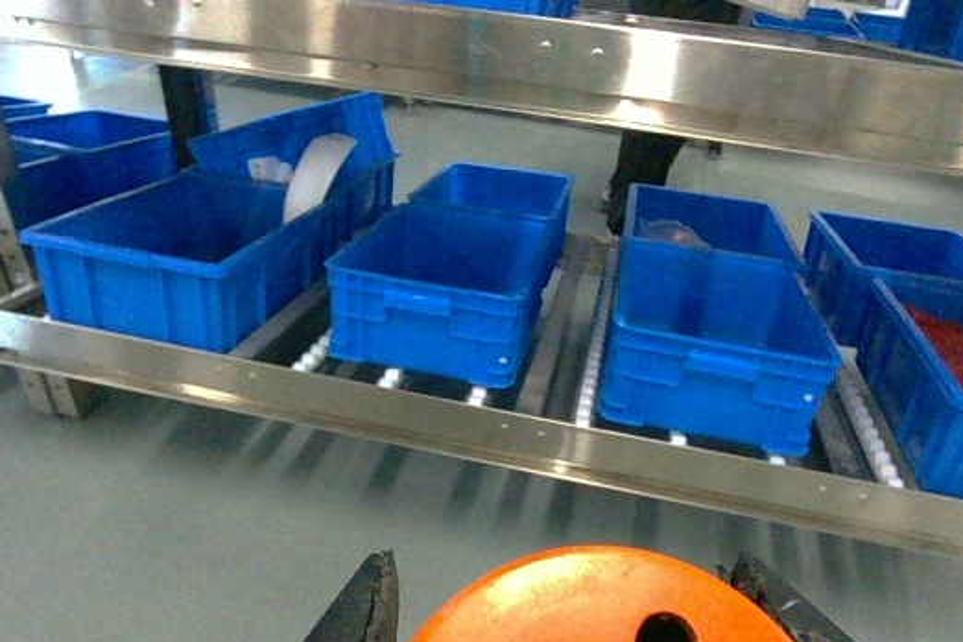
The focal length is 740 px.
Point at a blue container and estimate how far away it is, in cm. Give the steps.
Position in the image: (727, 382)
Edge pixels: (612, 330), (837, 367)
Apparent size = √((837 - 612)² + (367 - 330)²) = 228 px
Real size ≈ 32.7 cm
Depth = focal length × real size / apparent size = 740 × 32.7 / 228 = 106.1 cm
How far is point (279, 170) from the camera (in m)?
1.601
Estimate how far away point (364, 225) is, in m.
1.823
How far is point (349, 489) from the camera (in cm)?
148.8
